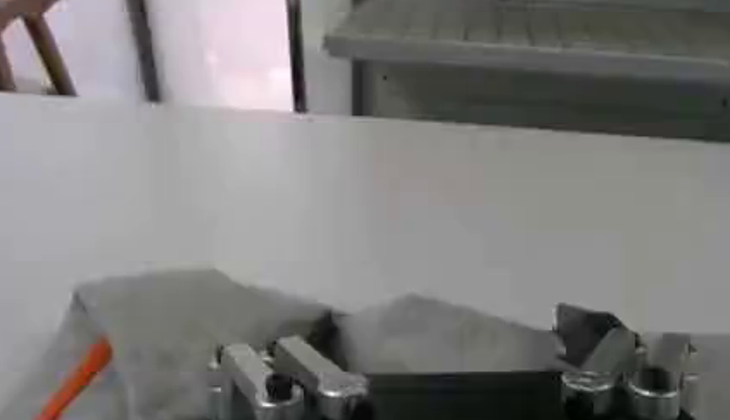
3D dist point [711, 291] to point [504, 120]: 111.4 cm.
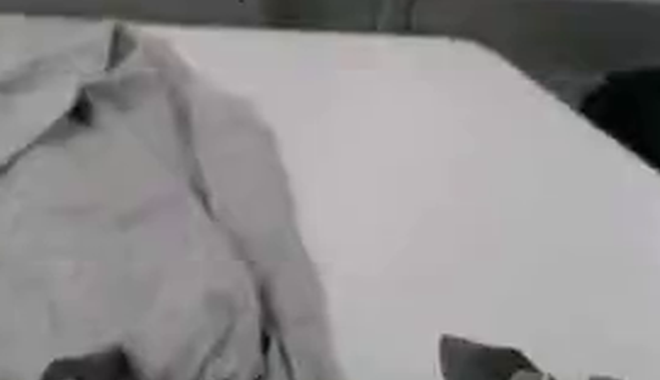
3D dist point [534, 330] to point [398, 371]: 5.8 cm.
